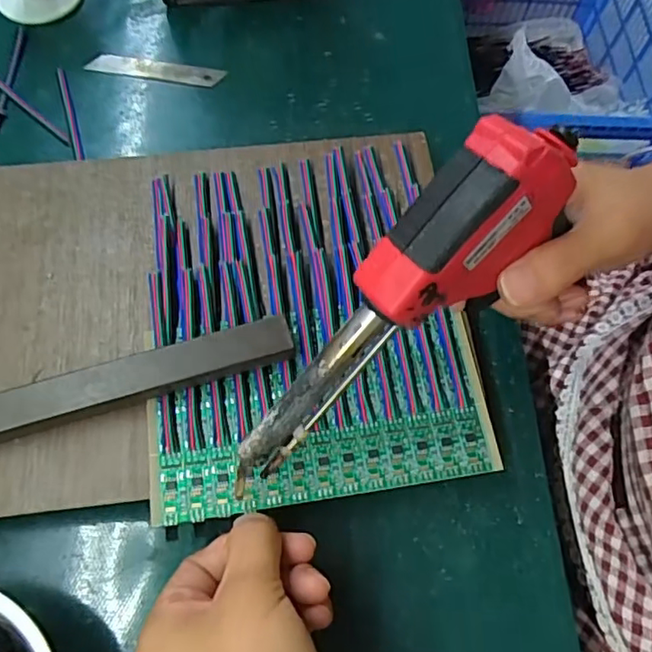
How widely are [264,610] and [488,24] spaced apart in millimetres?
1440

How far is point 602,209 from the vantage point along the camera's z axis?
24.5 cm

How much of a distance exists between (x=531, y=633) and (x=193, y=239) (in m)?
0.26

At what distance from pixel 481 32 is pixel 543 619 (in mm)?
1369

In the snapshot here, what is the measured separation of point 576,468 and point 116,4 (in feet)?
1.55

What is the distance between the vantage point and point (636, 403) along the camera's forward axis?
0.883 ft

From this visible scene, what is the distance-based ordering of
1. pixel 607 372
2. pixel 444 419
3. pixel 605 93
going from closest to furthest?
pixel 444 419 < pixel 607 372 < pixel 605 93

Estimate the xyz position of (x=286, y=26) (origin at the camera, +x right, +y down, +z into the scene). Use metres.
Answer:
(-0.031, -0.232, 0.450)

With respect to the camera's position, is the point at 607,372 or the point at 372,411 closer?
the point at 372,411

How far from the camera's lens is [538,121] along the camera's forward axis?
2.666 ft

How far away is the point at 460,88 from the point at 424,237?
0.907 ft

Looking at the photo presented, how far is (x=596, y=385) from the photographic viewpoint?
1.234 ft

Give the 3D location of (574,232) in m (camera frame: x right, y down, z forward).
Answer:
(0.102, -0.038, 0.238)

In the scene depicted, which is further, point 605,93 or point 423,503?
point 605,93

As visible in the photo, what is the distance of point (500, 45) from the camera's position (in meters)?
1.32

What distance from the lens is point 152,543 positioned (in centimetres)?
29.1

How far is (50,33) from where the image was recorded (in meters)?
0.45

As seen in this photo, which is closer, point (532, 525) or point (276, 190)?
point (532, 525)

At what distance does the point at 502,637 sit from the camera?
0.28 metres

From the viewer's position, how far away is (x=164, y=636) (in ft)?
0.72

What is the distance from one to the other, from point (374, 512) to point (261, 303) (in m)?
0.12

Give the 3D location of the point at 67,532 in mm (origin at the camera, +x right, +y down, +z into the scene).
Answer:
(-132, 106, 297)

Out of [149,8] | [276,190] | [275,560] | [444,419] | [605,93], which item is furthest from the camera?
[605,93]
